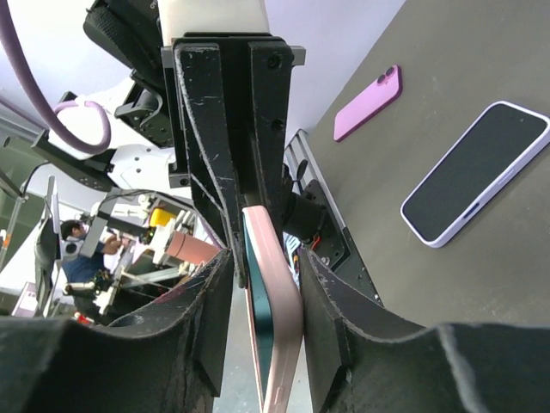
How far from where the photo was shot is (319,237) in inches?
20.23

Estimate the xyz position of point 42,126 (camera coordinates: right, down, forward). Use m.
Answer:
(-0.483, -0.171, 0.693)

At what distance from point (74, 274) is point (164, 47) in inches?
125.46

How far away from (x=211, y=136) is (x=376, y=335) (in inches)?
5.36

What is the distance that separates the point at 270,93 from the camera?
0.576ft

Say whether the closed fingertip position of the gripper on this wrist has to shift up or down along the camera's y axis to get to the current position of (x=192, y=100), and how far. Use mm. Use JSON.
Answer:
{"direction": "up", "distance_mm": 75}

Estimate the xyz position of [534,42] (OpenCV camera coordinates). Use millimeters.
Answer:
(263, -168, 337)

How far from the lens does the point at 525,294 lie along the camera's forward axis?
0.256m

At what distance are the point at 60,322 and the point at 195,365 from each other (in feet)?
0.142

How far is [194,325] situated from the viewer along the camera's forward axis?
76 millimetres

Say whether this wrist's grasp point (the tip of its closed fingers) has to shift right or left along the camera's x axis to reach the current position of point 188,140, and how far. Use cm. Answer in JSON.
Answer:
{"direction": "left", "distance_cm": 4.6}

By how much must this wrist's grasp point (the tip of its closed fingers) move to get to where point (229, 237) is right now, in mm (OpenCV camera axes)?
(-20, -6, 28)

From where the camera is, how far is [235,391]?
0.555 metres

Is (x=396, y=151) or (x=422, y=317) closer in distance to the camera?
(x=422, y=317)

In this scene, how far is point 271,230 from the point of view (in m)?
0.155

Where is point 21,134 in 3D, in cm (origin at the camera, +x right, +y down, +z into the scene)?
(-53.2, -15.7, 69.9)

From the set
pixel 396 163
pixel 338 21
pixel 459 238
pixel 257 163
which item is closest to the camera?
pixel 257 163

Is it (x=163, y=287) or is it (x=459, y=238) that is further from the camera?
(x=163, y=287)

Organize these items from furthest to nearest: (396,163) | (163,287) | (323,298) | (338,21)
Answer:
(163,287) > (338,21) > (396,163) > (323,298)

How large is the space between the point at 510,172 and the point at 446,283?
0.375ft

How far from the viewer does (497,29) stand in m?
0.386

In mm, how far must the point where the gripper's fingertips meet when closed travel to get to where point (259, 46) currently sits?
104

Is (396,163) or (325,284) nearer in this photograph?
(325,284)

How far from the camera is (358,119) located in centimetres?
55.9

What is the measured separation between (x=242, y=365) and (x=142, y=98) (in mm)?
453

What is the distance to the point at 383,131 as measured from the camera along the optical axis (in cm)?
49.9

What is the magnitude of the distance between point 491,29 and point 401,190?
0.702 feet
